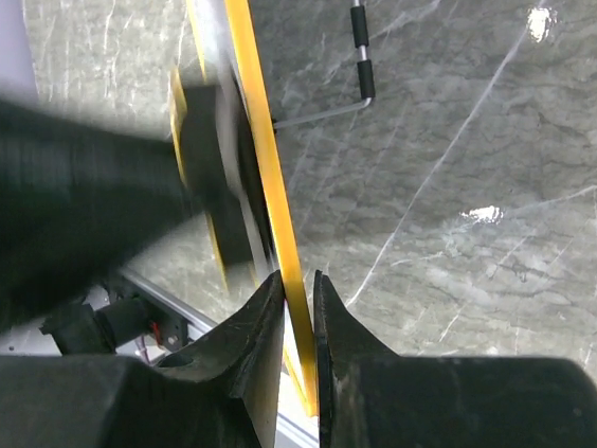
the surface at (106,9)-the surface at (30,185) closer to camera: surface at (30,185)
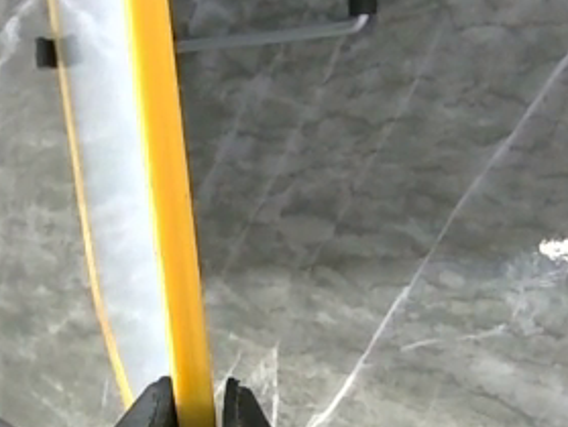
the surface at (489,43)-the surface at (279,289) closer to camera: surface at (489,43)
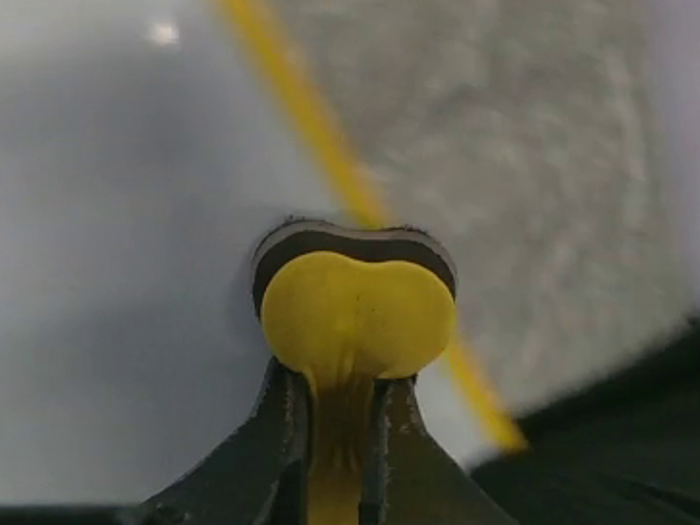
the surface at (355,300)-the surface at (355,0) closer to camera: surface at (355,300)
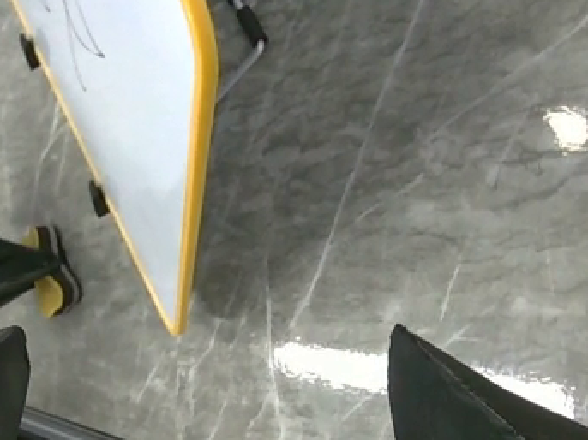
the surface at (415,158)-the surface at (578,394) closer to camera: surface at (578,394)
